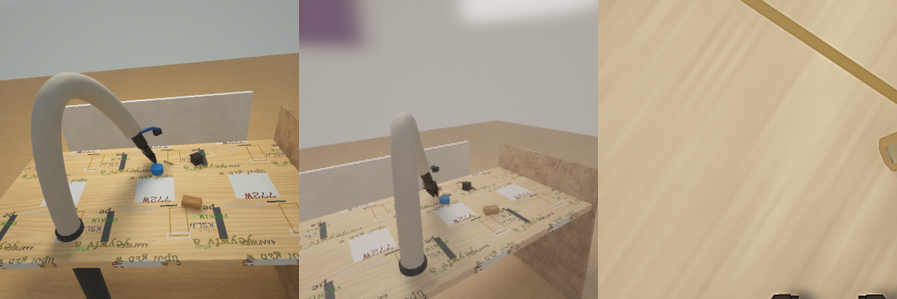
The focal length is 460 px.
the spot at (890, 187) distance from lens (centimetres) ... 12.3
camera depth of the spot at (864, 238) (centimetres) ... 12.3
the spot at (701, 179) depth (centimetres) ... 12.5
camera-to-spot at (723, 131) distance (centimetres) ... 12.5
